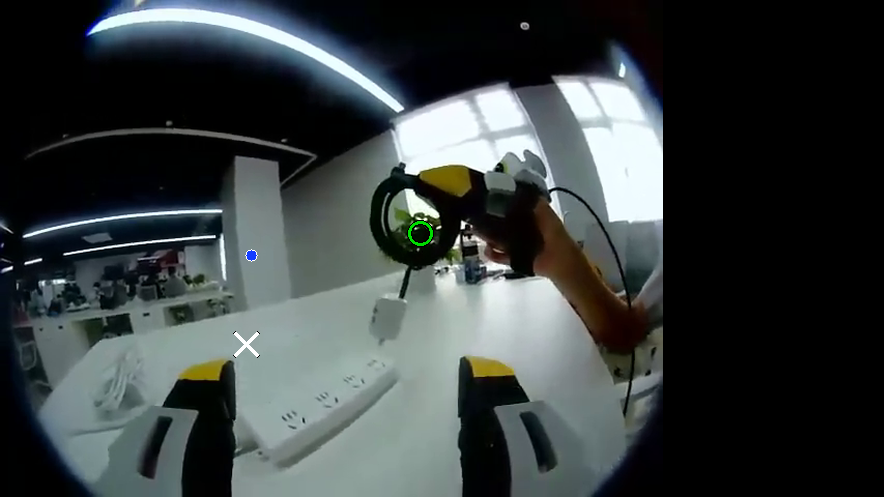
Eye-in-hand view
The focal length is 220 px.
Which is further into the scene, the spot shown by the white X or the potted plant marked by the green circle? potted plant marked by the green circle
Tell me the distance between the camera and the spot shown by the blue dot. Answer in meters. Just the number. 2.80
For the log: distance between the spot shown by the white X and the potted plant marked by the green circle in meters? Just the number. 0.80
